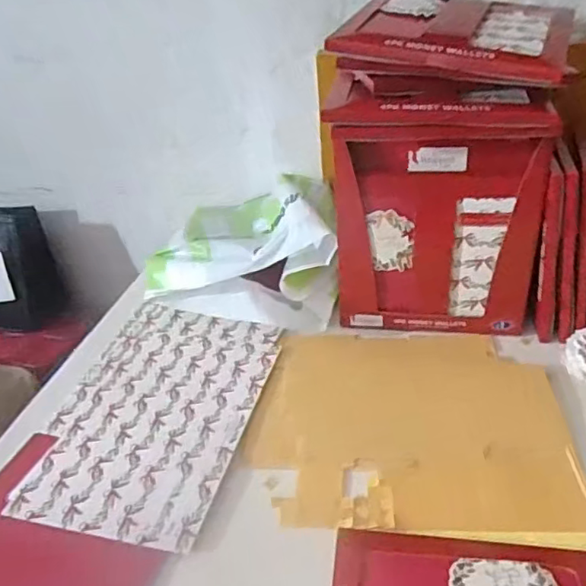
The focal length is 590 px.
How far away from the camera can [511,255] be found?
1.989 feet

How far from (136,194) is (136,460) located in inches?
22.43

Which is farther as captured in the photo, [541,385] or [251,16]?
[251,16]

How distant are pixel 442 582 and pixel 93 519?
11.08 inches

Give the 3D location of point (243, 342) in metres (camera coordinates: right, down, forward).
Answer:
(-0.057, 0.056, 0.676)

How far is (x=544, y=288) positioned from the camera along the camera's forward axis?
0.617 m

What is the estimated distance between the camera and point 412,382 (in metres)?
0.605

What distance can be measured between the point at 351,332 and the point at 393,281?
0.276ft

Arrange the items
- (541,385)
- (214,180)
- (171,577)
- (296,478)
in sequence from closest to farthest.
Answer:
(171,577) → (296,478) → (541,385) → (214,180)

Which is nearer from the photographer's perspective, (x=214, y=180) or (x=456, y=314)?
(x=456, y=314)

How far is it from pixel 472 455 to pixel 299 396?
175 millimetres

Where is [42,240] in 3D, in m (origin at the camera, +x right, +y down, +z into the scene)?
(-0.428, -0.089, 1.006)

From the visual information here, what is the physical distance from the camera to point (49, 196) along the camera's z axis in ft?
3.268

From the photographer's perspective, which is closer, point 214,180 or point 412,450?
point 412,450

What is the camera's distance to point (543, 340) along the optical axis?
2.125 ft

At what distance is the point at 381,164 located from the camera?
58.3 centimetres

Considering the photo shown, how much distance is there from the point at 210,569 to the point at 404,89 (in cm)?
43.5

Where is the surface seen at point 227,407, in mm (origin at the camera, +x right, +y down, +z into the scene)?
(-65, 114, 583)

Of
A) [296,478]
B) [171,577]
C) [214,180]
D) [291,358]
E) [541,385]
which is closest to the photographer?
[171,577]

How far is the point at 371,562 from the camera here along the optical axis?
42.6cm

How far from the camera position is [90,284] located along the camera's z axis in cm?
106.6

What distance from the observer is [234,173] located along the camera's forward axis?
0.919 m

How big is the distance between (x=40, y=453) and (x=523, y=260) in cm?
51.2
